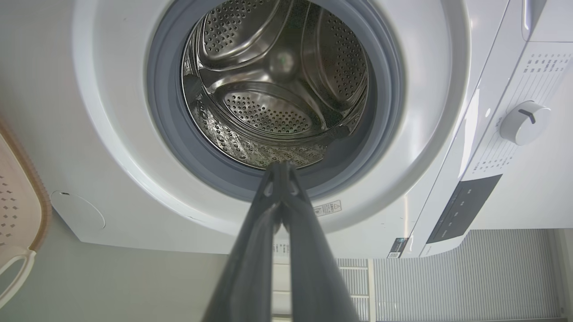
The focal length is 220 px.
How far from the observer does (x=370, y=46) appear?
0.836 feet

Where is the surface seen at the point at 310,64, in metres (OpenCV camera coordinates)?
(0.072, -0.256, 0.621)

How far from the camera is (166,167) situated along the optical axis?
37.0cm

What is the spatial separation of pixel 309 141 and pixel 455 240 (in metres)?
0.458

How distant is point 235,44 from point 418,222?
60.7 cm

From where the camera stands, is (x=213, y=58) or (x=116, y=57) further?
(x=213, y=58)

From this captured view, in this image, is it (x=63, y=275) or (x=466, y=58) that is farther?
(x=63, y=275)

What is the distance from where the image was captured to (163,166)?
0.370 m

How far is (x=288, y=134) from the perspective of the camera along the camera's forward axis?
75.7 cm

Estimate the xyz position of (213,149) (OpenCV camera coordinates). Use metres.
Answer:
(-0.135, -0.010, 0.418)

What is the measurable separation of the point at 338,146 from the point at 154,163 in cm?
31.6

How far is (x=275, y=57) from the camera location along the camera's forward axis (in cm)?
61.8

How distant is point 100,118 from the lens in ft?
1.028

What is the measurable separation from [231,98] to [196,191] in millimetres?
383

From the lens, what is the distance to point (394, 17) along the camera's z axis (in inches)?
9.48

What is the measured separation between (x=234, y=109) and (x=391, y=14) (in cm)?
55.0

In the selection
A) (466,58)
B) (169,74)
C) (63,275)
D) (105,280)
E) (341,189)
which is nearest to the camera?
(466,58)

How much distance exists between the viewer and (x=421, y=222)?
15.17 inches

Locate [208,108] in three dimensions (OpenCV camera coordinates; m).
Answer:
(-0.233, -0.142, 0.675)

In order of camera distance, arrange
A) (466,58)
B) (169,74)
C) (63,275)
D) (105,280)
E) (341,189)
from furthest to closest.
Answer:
(105,280) > (63,275) > (341,189) > (169,74) > (466,58)

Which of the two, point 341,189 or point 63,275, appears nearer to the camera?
point 341,189

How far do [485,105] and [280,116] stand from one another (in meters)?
0.527

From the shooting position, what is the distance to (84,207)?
41.1 centimetres
